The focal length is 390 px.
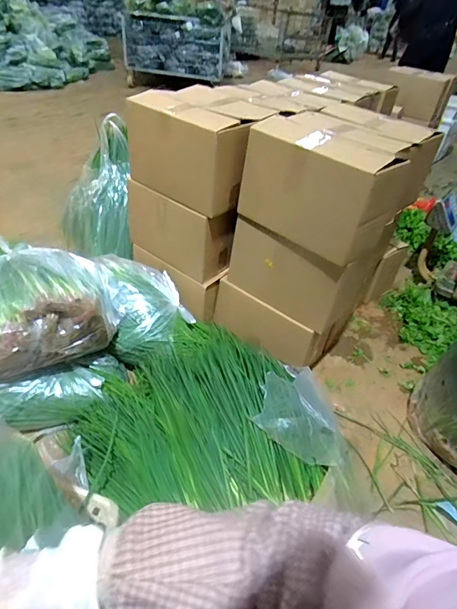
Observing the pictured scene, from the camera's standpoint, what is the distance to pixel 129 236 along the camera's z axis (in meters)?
1.365

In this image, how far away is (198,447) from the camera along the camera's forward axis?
78.3 cm

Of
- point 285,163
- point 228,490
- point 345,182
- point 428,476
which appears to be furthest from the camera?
point 428,476

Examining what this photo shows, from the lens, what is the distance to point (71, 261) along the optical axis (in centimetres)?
108.1

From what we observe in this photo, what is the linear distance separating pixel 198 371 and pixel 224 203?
45.6 centimetres

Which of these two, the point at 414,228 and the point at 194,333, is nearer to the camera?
the point at 194,333

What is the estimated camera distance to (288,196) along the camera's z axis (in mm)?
975

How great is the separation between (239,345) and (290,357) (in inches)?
11.30

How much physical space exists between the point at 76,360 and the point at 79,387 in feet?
0.276

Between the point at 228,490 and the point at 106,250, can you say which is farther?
the point at 106,250

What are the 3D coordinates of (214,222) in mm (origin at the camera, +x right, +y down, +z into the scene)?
(-40, -230, 1105)

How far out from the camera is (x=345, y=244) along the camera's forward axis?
0.926 metres

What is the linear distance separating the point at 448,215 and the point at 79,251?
5.094ft

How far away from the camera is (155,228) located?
123.2 cm

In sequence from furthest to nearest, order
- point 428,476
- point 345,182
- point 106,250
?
point 106,250 > point 428,476 > point 345,182

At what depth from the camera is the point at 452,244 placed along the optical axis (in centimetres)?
185.0

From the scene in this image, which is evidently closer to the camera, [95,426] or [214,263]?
[95,426]

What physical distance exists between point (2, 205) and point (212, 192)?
1484 mm

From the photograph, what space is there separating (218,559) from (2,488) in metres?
0.334

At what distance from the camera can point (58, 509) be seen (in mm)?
476

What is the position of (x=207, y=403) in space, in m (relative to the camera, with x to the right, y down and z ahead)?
(-0.045, 0.217, 0.867)

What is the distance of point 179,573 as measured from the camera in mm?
275

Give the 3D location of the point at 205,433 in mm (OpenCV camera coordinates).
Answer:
(-46, 264, 806)
